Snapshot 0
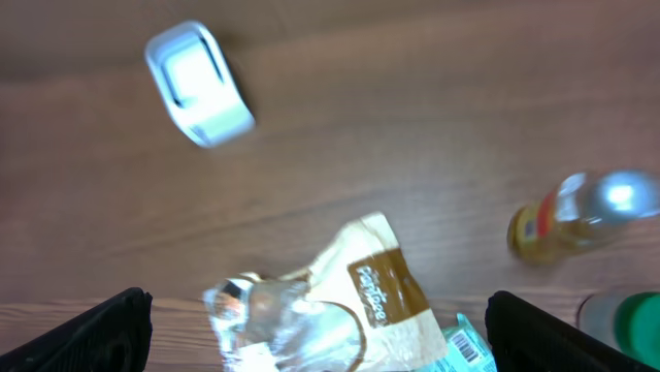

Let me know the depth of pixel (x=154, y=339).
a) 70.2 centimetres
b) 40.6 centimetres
b
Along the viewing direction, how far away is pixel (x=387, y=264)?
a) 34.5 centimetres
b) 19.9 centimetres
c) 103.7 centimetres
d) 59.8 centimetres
a
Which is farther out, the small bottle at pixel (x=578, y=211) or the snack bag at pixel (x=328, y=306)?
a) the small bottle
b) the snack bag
b
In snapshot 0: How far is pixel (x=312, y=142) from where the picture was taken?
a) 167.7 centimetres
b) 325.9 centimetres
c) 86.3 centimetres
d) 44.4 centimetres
d
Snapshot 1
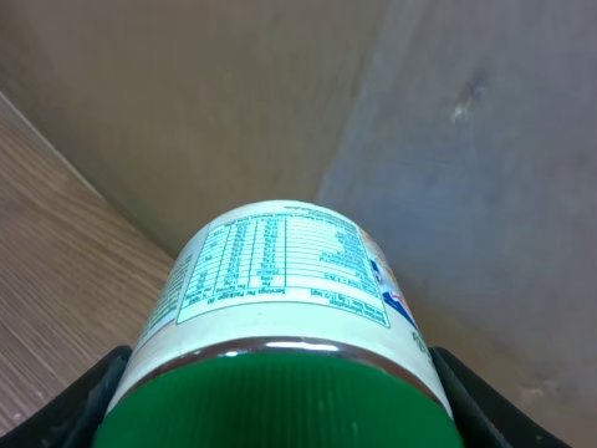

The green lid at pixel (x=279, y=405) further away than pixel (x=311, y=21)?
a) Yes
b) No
b
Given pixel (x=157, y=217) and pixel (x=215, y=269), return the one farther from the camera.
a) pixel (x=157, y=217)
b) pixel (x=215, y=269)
a
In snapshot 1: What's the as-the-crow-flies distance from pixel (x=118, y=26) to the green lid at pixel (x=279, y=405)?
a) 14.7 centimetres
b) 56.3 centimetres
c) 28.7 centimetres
c
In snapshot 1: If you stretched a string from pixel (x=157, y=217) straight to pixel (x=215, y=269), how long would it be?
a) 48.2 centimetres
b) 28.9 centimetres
b
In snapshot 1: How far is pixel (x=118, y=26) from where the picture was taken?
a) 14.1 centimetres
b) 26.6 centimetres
b
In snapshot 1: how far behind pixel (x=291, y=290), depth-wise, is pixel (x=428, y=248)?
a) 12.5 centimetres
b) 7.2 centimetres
a
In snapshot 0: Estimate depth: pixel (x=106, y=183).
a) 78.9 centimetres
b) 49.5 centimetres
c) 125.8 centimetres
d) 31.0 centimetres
b
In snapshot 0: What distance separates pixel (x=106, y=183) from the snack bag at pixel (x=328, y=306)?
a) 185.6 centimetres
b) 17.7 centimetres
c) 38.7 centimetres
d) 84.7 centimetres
c
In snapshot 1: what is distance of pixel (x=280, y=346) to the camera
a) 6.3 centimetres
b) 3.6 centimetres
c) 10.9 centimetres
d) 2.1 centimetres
a
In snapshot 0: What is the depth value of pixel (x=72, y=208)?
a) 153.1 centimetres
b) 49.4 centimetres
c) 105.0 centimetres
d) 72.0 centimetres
b
